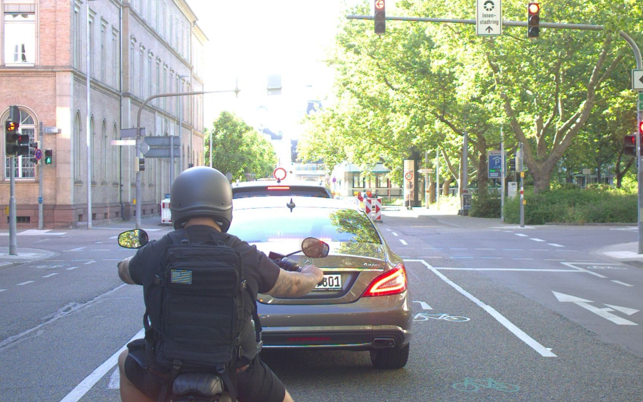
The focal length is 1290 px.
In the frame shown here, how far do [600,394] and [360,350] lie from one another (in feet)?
6.07

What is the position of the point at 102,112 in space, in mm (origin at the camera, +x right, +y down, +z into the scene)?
(-8267, -3329, 48783)

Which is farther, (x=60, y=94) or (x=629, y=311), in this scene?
(x=60, y=94)

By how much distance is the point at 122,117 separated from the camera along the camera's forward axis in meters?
57.7

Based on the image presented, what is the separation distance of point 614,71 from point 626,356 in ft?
174

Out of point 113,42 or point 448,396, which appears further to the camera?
point 113,42

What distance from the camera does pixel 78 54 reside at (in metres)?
48.3

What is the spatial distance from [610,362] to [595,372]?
2.29 ft

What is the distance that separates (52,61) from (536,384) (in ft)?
133

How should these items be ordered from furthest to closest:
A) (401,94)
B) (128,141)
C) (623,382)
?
(401,94) → (128,141) → (623,382)

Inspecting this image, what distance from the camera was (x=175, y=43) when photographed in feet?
246

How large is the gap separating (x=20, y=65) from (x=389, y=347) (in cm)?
4092

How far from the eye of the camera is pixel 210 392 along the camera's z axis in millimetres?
4853

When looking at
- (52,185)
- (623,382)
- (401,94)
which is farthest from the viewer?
(401,94)

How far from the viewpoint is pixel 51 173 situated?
1906 inches

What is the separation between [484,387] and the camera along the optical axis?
32.5 feet

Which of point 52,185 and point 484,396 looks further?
point 52,185

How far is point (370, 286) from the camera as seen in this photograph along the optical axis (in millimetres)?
9747

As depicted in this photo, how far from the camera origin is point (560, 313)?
52.7 feet

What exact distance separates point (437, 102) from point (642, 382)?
6277 centimetres

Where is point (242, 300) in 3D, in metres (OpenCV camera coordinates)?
(-0.30, 0.37, 4.85)

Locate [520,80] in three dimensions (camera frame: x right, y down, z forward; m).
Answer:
(8.99, -5.42, 58.45)

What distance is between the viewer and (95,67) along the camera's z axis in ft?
169
